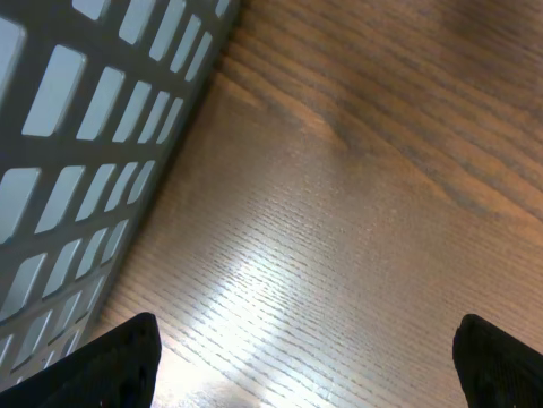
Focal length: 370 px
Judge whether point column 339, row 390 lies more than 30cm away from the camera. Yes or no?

no

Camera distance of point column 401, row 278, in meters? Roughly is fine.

0.23

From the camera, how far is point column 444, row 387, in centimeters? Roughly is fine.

23

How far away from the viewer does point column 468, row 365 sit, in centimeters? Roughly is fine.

8

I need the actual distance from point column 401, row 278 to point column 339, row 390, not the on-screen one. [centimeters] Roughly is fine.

9

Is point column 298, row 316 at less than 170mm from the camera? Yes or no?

no

